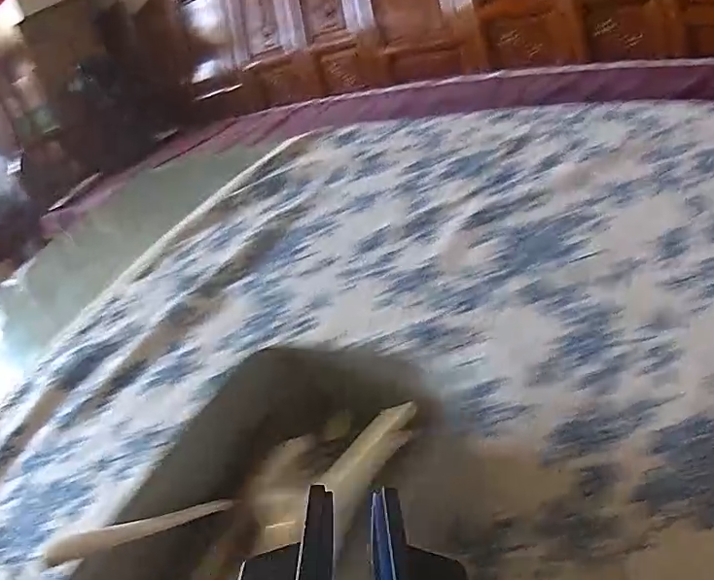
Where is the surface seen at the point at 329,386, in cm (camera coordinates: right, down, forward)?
(-1.4, 4.8, 29.8)

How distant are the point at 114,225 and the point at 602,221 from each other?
67.4cm

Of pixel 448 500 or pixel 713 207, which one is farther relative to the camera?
pixel 713 207

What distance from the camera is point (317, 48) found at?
1.51m

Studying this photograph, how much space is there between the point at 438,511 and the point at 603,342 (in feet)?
0.43

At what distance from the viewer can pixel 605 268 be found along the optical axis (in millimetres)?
354

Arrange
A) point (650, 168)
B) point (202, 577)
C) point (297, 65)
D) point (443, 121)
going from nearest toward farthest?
point (202, 577), point (650, 168), point (443, 121), point (297, 65)

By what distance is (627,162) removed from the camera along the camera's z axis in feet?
1.51

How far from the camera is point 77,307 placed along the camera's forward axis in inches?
24.10

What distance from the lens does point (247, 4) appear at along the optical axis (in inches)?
62.31

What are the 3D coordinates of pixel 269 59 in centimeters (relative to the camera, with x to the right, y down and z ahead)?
(-24.4, -66.4, 161.6)

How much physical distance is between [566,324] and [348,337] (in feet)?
0.45

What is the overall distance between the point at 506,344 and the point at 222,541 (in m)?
0.19

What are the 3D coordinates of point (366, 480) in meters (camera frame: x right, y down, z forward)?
(0.004, 0.076, 0.231)

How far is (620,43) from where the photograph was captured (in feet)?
3.54

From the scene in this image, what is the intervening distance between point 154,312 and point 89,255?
29.9cm

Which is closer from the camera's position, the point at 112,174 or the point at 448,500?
the point at 448,500

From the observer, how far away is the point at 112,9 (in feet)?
6.27

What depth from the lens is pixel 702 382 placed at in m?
0.26

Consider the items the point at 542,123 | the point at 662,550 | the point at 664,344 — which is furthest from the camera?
the point at 542,123

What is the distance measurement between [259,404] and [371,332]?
0.10 m

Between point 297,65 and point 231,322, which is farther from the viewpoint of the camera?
point 297,65

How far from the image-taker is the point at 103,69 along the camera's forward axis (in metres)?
1.78
